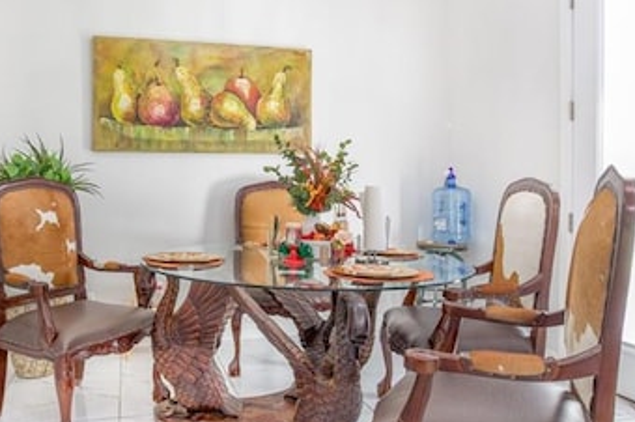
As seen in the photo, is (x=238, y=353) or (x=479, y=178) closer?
(x=238, y=353)

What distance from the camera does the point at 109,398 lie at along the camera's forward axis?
8.87ft

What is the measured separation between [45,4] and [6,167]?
1135mm

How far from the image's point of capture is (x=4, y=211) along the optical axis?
7.81 feet

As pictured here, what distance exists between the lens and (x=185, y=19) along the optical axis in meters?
3.54

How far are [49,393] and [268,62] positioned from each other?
7.93 feet

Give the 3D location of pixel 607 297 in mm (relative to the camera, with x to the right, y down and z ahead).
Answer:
(654, 197, 1356)

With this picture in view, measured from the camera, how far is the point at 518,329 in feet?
8.23

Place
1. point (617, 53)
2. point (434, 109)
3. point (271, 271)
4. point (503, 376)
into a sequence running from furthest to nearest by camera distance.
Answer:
point (434, 109) > point (617, 53) > point (271, 271) > point (503, 376)

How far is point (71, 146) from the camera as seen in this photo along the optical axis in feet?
10.9

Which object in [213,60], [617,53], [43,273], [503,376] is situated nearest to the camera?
[503,376]

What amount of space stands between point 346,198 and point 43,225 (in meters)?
1.45

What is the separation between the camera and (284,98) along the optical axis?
12.3 feet

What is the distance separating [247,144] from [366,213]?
5.25ft

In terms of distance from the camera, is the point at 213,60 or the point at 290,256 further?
the point at 213,60

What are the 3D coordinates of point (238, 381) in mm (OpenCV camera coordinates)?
(-458, 954, 3075)

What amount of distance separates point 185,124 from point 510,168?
211 centimetres

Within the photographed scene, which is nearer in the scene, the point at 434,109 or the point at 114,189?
the point at 114,189

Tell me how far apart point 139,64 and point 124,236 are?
3.64 feet

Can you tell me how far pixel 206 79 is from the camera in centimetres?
356

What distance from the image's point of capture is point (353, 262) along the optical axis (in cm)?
222

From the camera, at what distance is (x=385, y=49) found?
4.08 metres

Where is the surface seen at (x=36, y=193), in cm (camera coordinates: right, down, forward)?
(-137, -9, 253)
